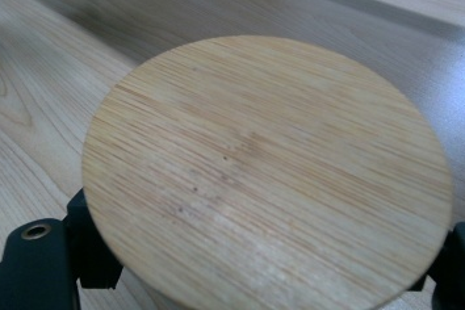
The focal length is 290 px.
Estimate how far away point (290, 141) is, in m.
0.070
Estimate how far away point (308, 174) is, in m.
0.065
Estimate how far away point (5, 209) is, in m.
0.139
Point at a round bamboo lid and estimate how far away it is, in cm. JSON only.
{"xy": [264, 166], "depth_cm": 6.6}
